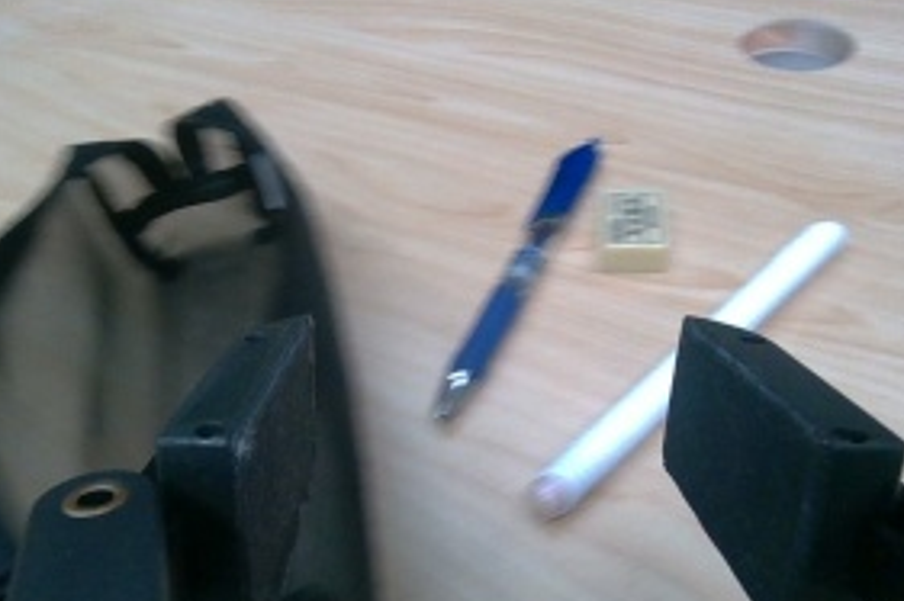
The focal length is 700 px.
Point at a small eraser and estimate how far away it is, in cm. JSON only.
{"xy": [635, 220], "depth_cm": 25.0}
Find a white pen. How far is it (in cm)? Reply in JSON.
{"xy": [635, 416], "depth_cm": 20.1}
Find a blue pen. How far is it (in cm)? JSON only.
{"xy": [574, 171], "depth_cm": 27.8}
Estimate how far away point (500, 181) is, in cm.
29.3
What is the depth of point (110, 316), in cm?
25.7
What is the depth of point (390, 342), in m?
0.245
